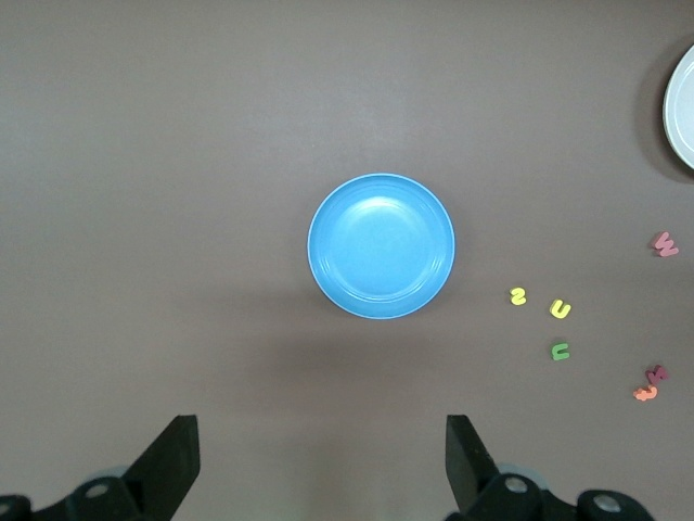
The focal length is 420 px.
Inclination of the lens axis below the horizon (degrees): 82
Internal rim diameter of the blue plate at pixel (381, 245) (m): 0.185
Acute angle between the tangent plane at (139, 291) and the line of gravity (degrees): 90
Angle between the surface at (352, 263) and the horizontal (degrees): 1
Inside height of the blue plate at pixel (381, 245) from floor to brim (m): 0.017
